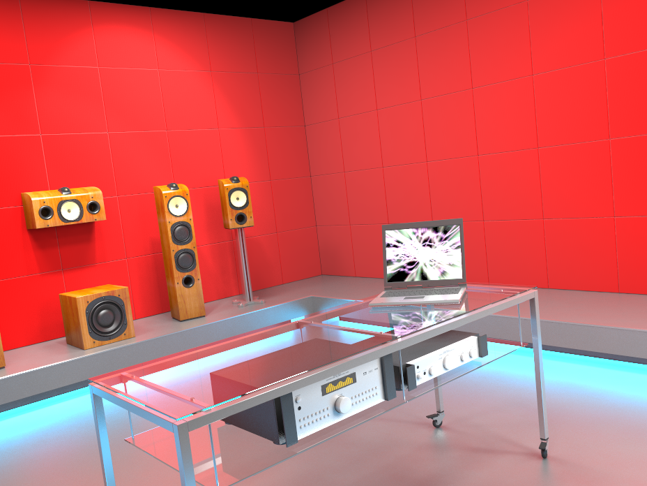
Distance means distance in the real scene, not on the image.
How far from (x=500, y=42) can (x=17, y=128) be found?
3496mm

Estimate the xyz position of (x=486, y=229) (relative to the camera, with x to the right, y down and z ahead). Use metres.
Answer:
(1.25, -0.10, 4.72)

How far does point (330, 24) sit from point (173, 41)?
1.43 metres

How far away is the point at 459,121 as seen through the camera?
4.77 meters

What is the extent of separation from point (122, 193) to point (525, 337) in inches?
127

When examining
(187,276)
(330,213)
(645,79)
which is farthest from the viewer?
(330,213)

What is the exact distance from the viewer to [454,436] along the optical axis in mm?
2739

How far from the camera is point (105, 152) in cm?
485

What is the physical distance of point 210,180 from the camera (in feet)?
17.9

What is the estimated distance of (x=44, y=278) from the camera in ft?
15.0

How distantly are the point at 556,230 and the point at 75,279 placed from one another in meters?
3.54

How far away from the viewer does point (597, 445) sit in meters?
2.49

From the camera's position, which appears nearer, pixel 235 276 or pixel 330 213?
pixel 235 276

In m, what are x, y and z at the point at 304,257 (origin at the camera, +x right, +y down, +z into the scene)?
(-0.19, 0.14, 6.15)

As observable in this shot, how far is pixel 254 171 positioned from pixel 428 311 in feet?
12.6

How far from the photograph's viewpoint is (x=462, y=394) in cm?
323

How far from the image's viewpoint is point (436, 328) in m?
1.99

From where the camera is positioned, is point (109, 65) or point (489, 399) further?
point (109, 65)

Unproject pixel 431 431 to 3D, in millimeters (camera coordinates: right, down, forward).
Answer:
(497, 861, 2820)

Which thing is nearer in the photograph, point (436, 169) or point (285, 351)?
point (285, 351)

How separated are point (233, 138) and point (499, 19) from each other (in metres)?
2.48

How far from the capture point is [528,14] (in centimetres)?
421

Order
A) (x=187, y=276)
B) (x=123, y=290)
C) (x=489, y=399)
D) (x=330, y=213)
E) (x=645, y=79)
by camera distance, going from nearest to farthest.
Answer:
(x=489, y=399)
(x=645, y=79)
(x=123, y=290)
(x=187, y=276)
(x=330, y=213)
